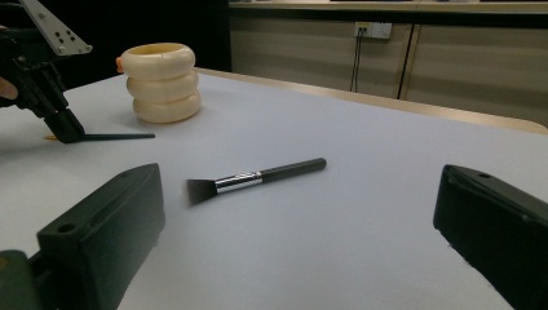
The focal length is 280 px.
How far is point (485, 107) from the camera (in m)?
1.307
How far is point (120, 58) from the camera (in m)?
0.377
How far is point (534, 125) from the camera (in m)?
0.416
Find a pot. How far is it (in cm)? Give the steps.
Position in the image: (160, 80)
Endpoints: (126, 88), (198, 78)
Size in the image = √((198 − 126)² + (88 − 78)²) = 73 px
True size ≈ 10.0 cm
Depth = focal length × true size / size in the image = 280 × 10.0 / 73 = 38.4 cm
